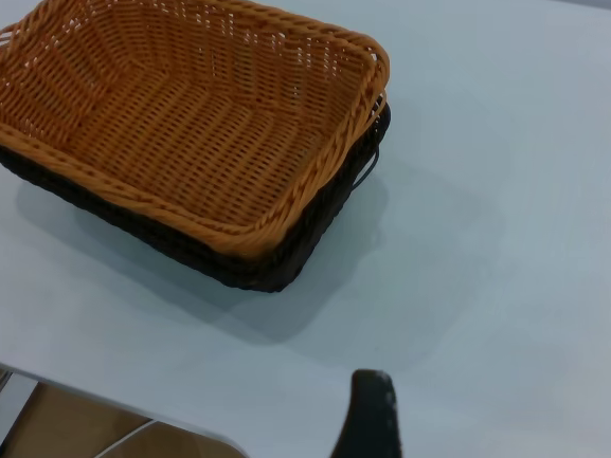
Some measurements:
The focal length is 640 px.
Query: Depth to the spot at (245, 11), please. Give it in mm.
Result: Maybe 516 mm.
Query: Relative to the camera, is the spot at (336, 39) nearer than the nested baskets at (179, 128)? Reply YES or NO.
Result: YES.
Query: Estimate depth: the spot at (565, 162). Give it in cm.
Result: Approximately 59.0 cm.
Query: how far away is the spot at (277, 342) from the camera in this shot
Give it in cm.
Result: Depth: 50.9 cm.
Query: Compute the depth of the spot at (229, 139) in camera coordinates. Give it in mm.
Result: Roughly 562 mm from the viewpoint.
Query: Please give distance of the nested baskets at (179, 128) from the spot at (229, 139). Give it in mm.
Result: Best guess: 48 mm.
